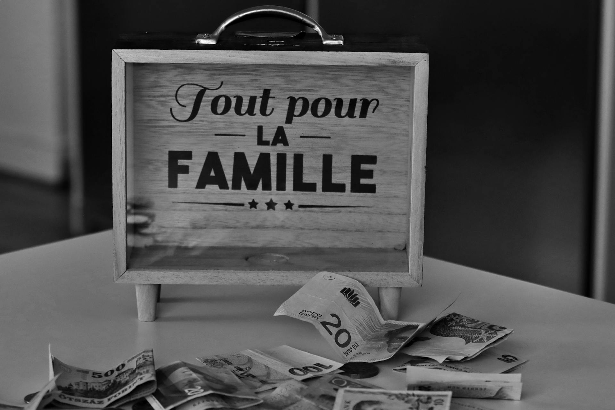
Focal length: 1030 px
Say how far the metal carry handle at pixel [276, 13] is from the banknote at pixel [348, 318].
About 20.1 cm
How far away does the coin on table at pixel [359, 370] sit from the point where this was shot?
About 59.4 cm
Report the depth value at the metal carry handle.
About 66.4 cm
